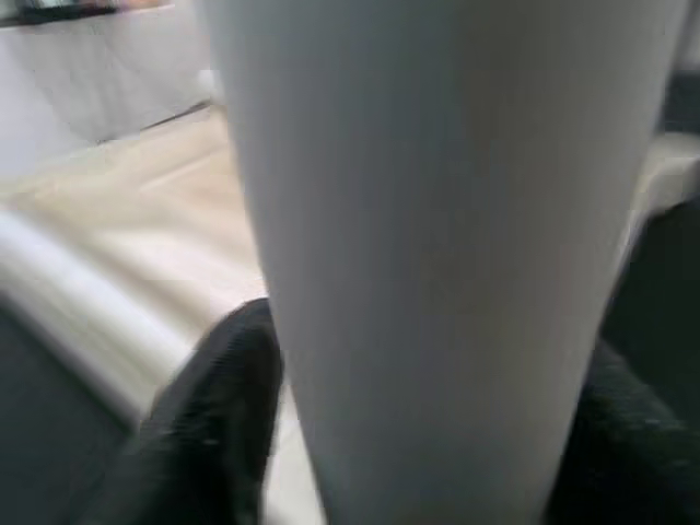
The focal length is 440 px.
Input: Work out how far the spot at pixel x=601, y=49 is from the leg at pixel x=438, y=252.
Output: approximately 0.024 m
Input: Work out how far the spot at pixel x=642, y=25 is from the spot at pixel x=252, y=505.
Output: approximately 0.076 m
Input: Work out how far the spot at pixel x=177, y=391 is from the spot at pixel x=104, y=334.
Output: approximately 0.191 m
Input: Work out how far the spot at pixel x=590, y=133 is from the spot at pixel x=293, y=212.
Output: approximately 0.032 m
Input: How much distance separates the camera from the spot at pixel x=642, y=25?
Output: approximately 0.041 m
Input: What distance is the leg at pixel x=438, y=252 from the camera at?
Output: approximately 0.048 m
